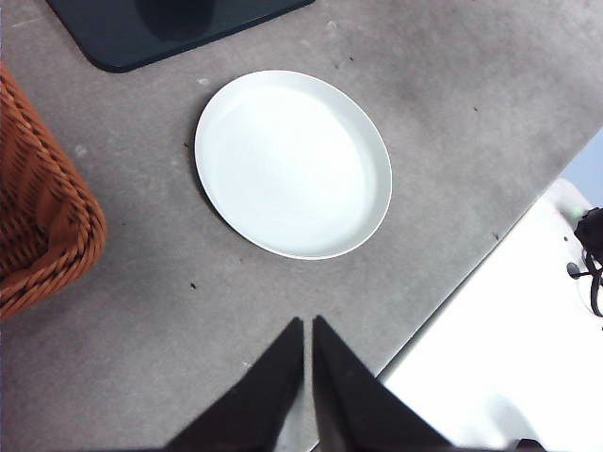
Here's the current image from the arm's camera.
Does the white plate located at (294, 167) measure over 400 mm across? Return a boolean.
False
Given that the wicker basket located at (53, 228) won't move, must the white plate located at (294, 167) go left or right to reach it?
Left
